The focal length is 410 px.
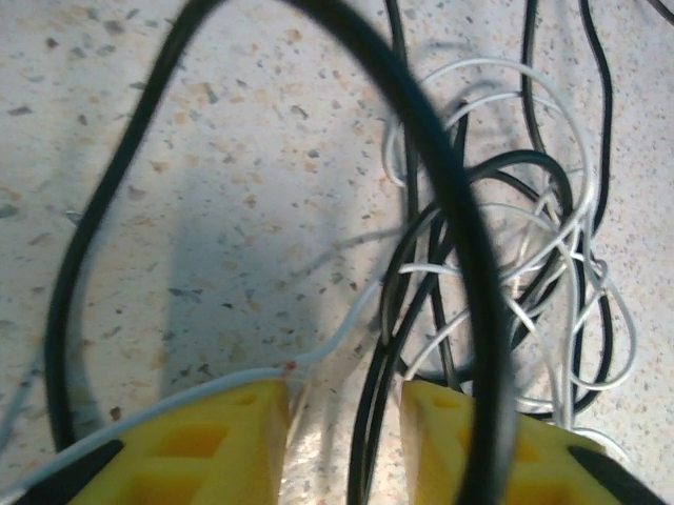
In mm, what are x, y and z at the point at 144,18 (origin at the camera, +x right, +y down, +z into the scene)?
(-39, -48, 83)

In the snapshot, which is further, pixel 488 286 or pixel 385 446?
pixel 385 446

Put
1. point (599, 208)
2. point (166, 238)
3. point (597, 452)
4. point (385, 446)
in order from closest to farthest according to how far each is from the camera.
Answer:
point (597, 452)
point (166, 238)
point (385, 446)
point (599, 208)

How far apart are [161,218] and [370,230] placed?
0.173ft

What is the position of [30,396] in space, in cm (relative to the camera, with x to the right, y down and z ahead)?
(-5.3, 2.5, 7.1)

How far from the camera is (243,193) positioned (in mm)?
93

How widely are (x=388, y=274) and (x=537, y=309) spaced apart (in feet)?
0.22

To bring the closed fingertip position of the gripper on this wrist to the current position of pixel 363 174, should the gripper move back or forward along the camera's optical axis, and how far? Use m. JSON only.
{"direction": "forward", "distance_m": 0.018}

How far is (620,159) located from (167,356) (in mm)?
211

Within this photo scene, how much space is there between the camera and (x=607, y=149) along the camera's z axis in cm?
18.0

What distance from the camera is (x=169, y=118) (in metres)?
0.09

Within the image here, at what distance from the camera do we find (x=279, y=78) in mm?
98

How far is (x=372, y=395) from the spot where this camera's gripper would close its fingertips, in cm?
1.6

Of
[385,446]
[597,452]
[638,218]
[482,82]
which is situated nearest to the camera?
[597,452]

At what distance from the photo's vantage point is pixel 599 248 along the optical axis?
7.00 inches

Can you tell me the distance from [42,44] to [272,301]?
6.6 cm

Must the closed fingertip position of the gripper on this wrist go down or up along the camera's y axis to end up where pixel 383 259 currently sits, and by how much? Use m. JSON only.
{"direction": "up", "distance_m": 0.032}

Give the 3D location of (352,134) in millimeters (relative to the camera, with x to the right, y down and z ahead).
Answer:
(4, -31, 109)

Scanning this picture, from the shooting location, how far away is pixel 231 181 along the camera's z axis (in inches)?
3.59

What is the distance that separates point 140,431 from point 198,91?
0.07 meters

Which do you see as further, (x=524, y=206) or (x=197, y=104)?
(x=524, y=206)

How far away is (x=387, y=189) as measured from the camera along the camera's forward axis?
0.12 m

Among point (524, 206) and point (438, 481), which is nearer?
point (438, 481)

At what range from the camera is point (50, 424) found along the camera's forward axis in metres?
0.07

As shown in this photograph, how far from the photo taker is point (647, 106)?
20.8 centimetres

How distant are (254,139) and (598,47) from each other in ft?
0.57

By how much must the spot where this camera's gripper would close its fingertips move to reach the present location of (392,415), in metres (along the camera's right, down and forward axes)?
(0.014, 0.011, 0.020)
